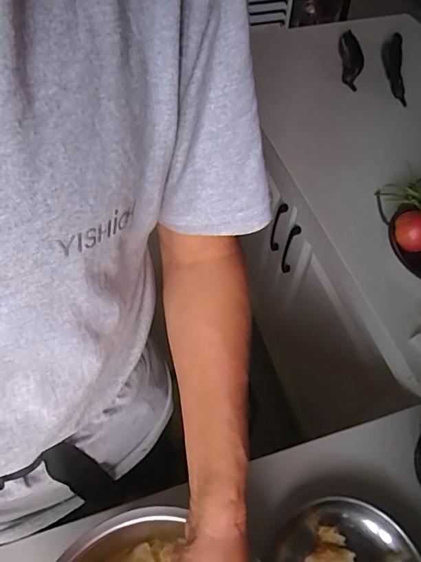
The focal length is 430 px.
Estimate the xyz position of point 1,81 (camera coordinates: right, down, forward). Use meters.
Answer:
(-0.080, -0.076, 0.164)

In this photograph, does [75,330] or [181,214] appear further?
[181,214]

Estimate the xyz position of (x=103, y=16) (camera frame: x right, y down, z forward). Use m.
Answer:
(-0.046, -0.114, 0.186)

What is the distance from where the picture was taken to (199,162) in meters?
0.29

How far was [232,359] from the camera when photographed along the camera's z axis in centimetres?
35.9

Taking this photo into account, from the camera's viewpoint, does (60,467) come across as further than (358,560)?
No

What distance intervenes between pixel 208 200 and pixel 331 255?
0.45 meters

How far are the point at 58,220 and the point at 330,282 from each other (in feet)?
2.14

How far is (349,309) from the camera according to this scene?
745 millimetres

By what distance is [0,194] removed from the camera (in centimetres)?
18.6

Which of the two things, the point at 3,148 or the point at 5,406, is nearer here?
the point at 3,148

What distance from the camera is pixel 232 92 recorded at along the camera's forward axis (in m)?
0.25

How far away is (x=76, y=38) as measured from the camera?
0.597ft

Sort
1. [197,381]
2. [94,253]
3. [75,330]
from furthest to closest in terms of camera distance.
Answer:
[197,381]
[75,330]
[94,253]

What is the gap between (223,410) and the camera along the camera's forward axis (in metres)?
0.34

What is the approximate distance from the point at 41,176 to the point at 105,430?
0.856 feet

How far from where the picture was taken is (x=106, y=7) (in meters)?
0.18

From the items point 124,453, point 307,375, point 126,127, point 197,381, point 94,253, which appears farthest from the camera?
point 307,375

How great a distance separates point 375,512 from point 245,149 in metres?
0.40

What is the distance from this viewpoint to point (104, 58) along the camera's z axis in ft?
0.63

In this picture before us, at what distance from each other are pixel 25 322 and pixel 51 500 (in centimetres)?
25.5

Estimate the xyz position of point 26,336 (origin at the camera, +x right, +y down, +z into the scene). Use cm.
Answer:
(-10.6, 3.2, 24.8)

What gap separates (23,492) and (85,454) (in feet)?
0.18
